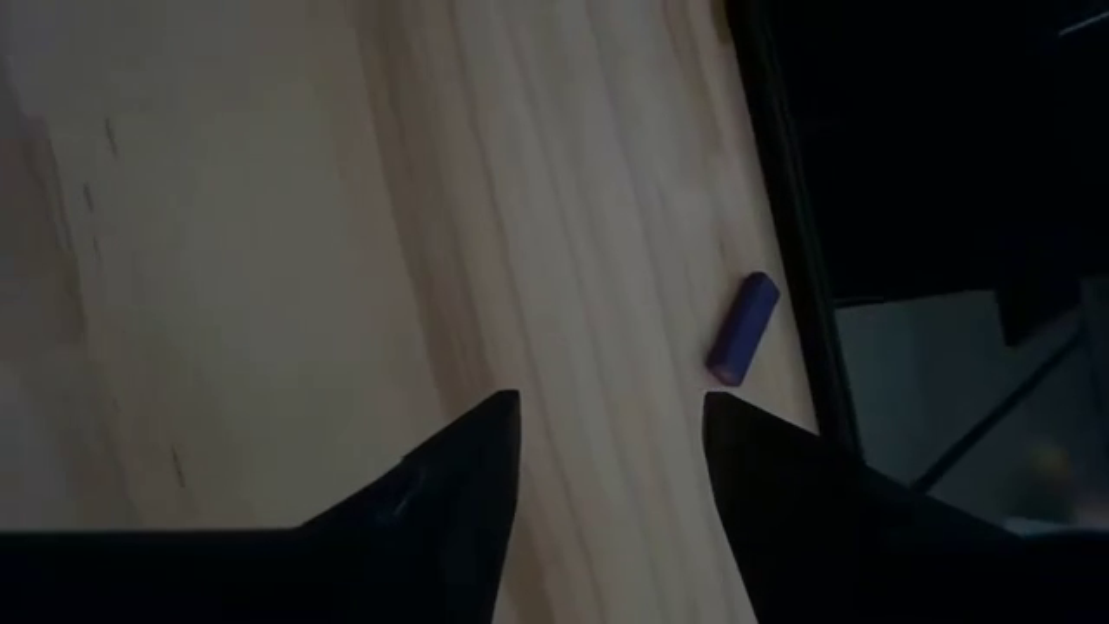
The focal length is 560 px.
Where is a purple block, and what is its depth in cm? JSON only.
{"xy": [756, 300], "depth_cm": 35.7}
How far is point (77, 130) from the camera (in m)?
0.18
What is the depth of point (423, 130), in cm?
25.3
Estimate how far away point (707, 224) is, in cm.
36.0
